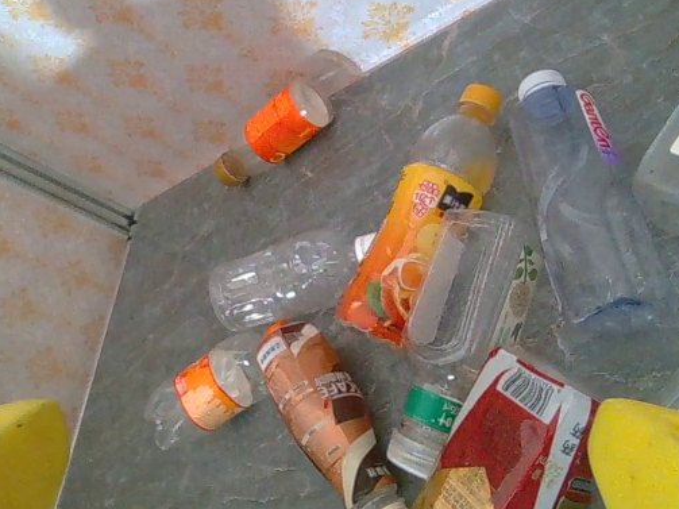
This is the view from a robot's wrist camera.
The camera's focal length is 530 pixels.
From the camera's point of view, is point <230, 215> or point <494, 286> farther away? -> Point <230, 215>.
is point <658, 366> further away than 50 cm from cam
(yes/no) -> No.
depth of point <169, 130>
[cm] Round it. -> 69 cm.
